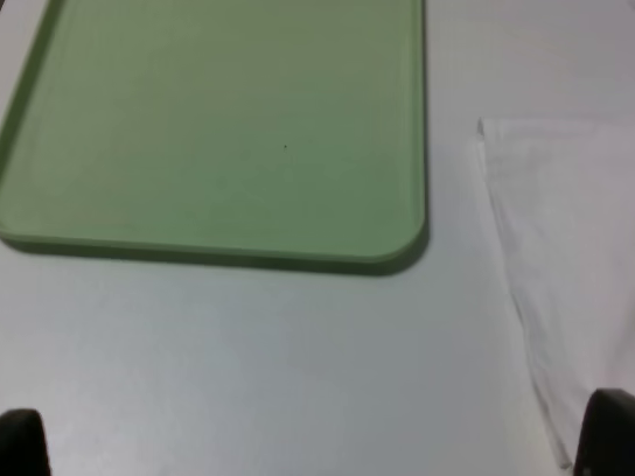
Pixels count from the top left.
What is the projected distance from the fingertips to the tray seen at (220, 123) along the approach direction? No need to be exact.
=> Looks like 31 centimetres.
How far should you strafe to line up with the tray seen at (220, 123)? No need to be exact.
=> Maybe 4 centimetres left.
